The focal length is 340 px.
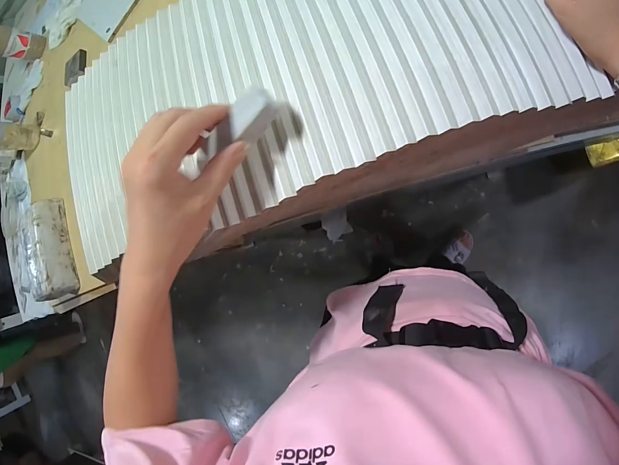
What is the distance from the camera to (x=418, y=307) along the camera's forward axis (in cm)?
35.1

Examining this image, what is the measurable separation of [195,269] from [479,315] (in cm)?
144.3

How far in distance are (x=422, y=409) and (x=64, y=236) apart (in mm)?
801

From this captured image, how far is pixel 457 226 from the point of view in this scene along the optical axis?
121.5 centimetres

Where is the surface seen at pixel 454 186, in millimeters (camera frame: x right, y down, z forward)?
(546, -180, 1210)

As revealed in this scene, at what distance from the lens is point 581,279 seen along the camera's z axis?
1050mm

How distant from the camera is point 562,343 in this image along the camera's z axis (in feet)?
3.57

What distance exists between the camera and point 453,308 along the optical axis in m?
0.34

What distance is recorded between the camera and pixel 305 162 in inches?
10.86

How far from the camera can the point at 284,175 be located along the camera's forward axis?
0.28 m

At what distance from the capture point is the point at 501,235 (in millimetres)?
1167

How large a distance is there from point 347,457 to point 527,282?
1283mm

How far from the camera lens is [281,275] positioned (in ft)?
4.78

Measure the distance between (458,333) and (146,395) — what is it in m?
0.31

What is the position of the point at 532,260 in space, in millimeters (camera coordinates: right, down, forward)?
(862, 97, 1122)

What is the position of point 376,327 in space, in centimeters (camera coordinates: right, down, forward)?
(6.9, 9.7, 33.9)

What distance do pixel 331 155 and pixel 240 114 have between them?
3.07 inches

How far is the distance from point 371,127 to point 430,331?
200 mm
